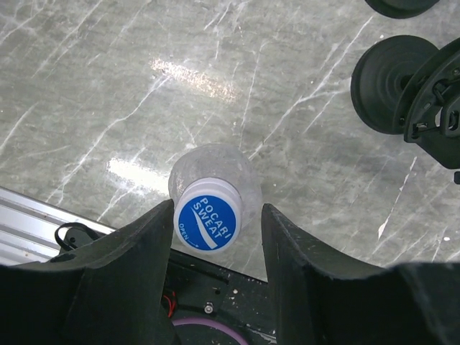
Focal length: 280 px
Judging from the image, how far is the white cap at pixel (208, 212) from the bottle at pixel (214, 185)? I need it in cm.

1.2 centimeters

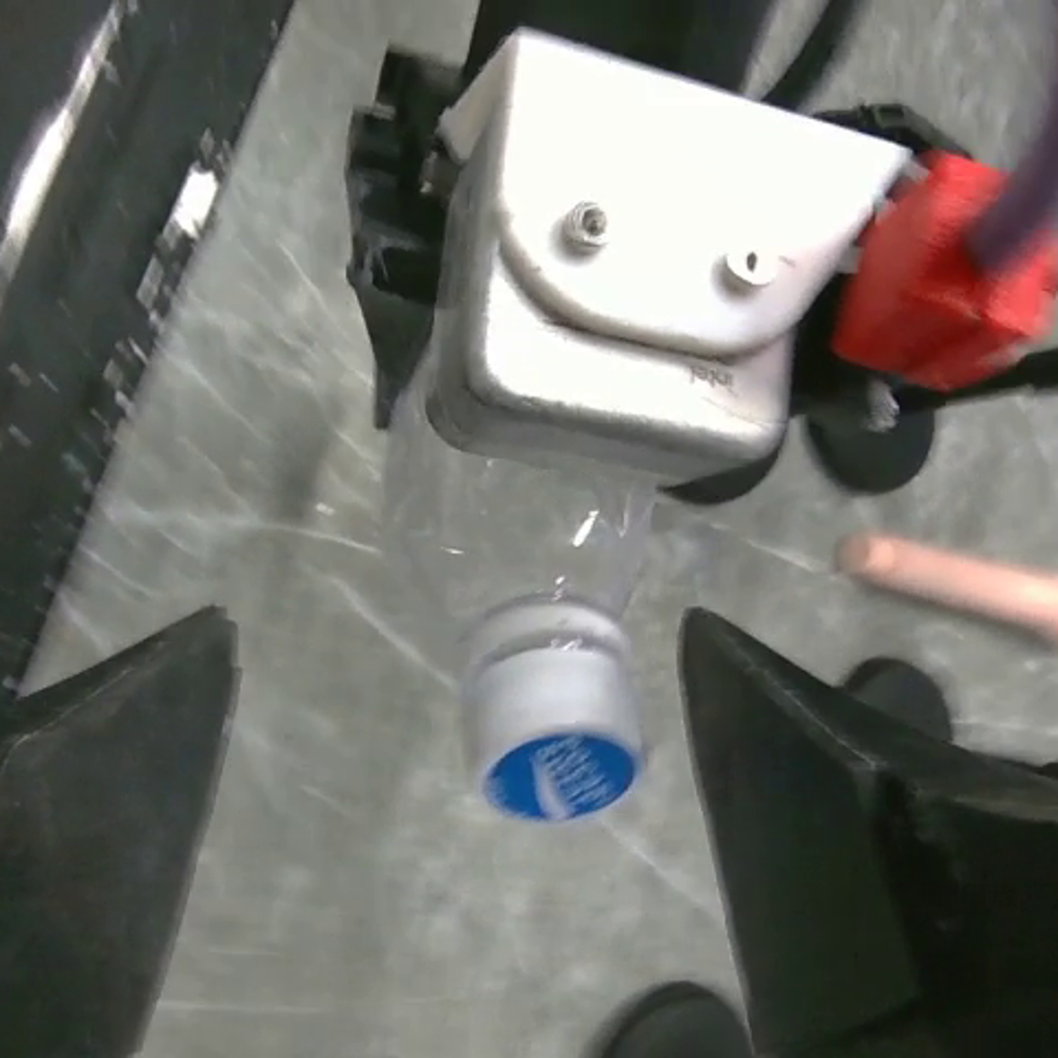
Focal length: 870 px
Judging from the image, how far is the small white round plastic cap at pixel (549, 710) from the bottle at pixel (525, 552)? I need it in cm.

3.2 centimeters

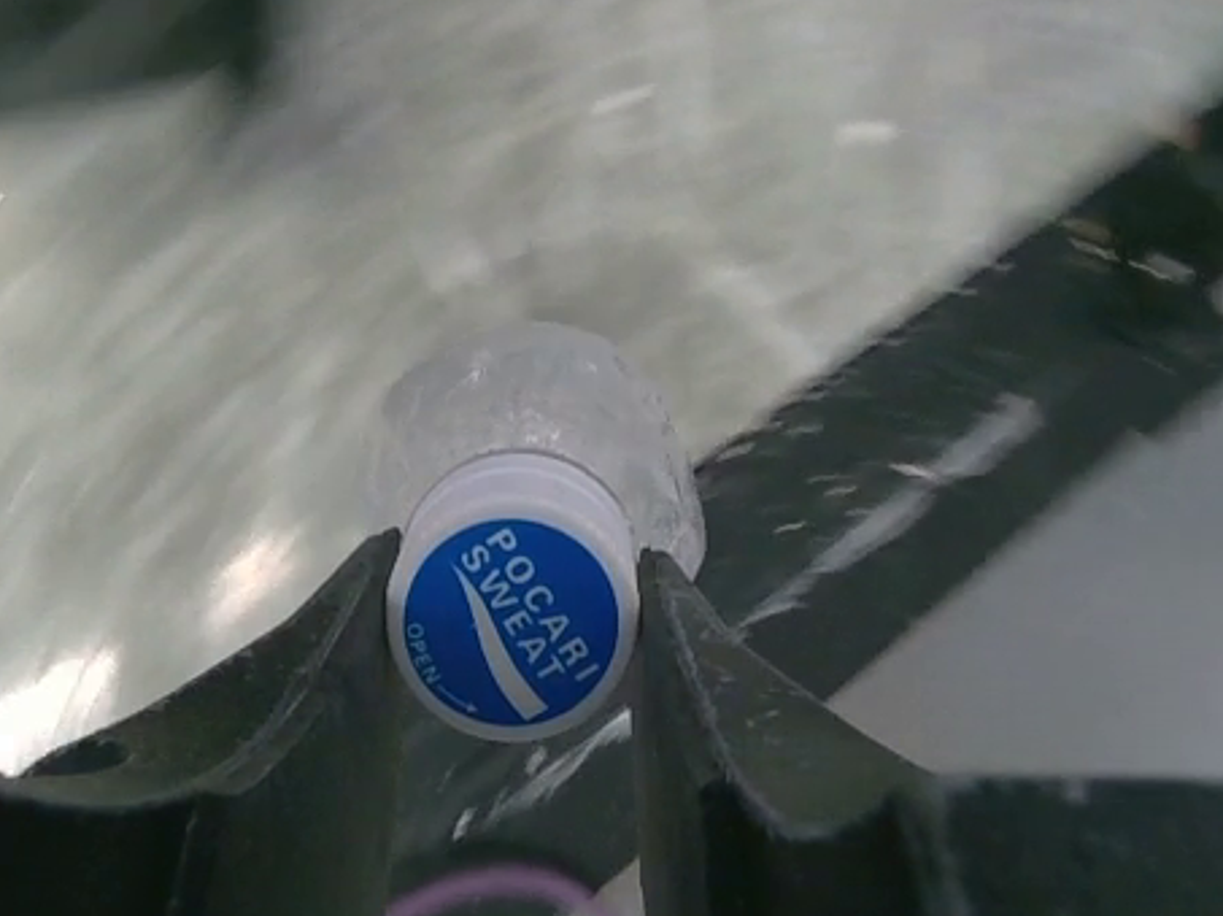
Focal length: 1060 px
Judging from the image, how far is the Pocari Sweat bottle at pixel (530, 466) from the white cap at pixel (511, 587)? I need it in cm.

1.5 centimeters

